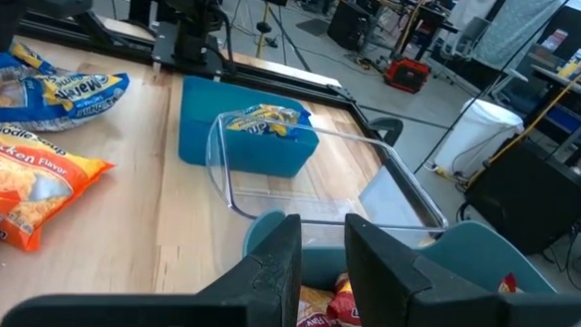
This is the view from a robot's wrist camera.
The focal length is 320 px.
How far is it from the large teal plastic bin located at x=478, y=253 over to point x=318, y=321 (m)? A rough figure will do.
approx. 0.2 metres
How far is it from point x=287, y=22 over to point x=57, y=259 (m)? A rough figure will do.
approx. 4.5 metres
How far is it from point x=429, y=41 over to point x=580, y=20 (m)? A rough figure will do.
approx. 1.6 metres
